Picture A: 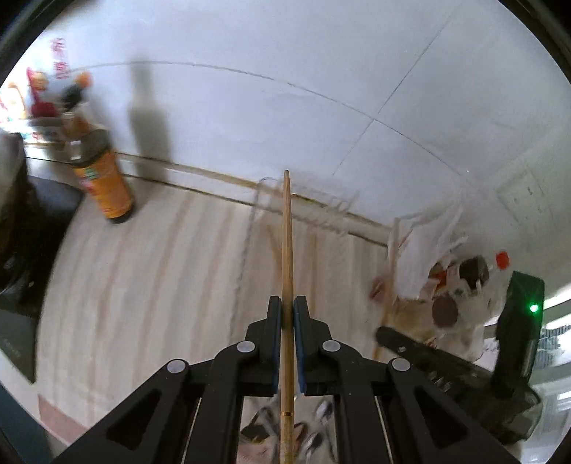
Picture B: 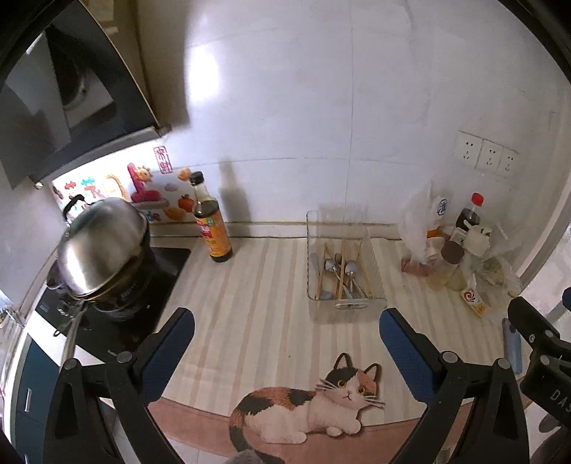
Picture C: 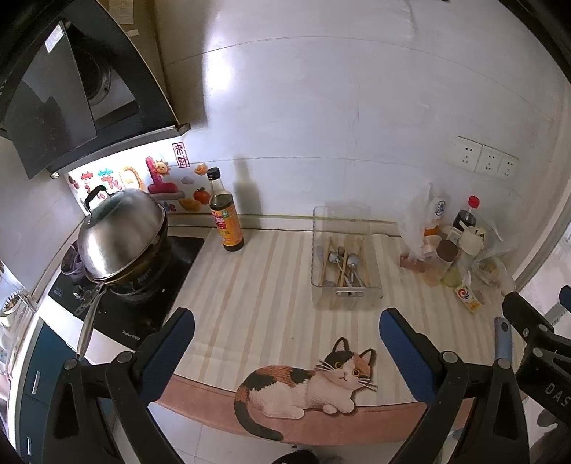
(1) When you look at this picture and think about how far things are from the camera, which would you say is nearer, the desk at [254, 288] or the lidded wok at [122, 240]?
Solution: the lidded wok
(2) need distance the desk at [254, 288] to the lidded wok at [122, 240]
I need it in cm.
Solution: approx. 31.7 cm
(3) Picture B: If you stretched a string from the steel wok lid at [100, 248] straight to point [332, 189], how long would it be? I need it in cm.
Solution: approx. 50.5 cm
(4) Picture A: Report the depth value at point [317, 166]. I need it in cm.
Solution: approx. 28.6 cm
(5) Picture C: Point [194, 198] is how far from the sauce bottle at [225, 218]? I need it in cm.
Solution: approx. 17.5 cm
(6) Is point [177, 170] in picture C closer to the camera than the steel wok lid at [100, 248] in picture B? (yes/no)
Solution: no
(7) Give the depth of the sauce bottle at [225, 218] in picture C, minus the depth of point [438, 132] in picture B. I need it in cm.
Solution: 15.9 cm
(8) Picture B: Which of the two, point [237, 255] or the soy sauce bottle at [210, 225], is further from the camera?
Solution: point [237, 255]
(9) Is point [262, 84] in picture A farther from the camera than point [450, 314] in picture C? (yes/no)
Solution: no
